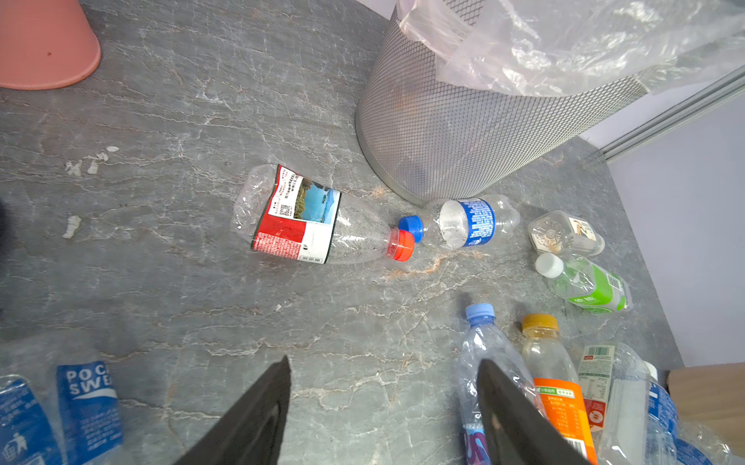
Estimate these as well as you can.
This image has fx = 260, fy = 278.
State whether the blue label at <89, 404> appears left or right of the gripper. Reply in plain English.
With the gripper as reference, the blue label at <89, 404> sits to the left.
What lateral offset do the fingertips have to make up to be aligned with the blue-capped bottle at <451, 225>? Round it. Reply in plain English.
For the fingers to line up with the blue-capped bottle at <451, 225>, the hand should shift 9 cm to the right.
How far is the grey bin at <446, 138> from the end of the gripper fingers? Round it. Reply in plain English.
Straight-line range from the fingertips to the grey bin: 22 cm.
How far forward until the jaws are level with the blue-capped bottle at <451, 225>? Round it. Reply in plain English.
Projected onto the approach axis, the distance from the fingertips to the blue-capped bottle at <451, 225> comes to 21 cm.
